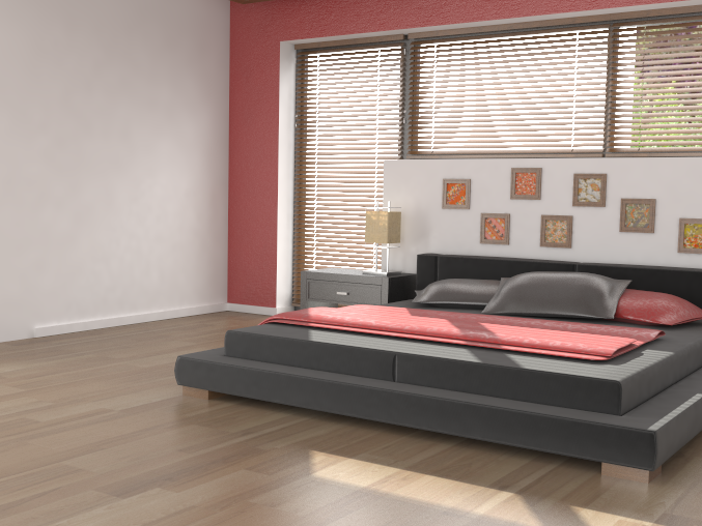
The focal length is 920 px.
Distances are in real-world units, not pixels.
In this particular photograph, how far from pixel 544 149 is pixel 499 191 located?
1.45 feet

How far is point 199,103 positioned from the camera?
23.0 ft

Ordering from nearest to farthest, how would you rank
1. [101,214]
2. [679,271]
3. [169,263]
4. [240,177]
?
[679,271], [101,214], [169,263], [240,177]

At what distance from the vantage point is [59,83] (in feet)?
19.3

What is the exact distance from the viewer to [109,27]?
6.21 meters

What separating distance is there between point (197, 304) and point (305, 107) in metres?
1.75

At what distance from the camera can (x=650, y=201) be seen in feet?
17.9

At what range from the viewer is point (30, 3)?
567 cm

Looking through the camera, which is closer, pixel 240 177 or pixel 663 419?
pixel 663 419

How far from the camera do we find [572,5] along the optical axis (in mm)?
5761

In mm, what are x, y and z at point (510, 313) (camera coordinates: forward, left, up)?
(5032, -866, -274)

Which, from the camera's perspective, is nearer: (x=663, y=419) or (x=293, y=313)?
(x=663, y=419)

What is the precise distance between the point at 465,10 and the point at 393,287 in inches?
74.7

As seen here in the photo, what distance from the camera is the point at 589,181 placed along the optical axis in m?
5.65

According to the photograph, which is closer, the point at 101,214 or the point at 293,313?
the point at 293,313

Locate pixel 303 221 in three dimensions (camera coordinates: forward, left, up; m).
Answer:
(7.19, 0.37, 0.33)

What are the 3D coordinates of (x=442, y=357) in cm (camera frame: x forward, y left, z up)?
(368, -36, -38)

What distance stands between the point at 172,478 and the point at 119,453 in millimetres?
375

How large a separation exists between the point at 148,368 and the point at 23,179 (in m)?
1.65

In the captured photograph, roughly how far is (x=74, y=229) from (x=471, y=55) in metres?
2.95

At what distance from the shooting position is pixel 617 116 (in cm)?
582

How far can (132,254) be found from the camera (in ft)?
21.3

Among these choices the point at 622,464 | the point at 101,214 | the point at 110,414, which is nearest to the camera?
the point at 622,464
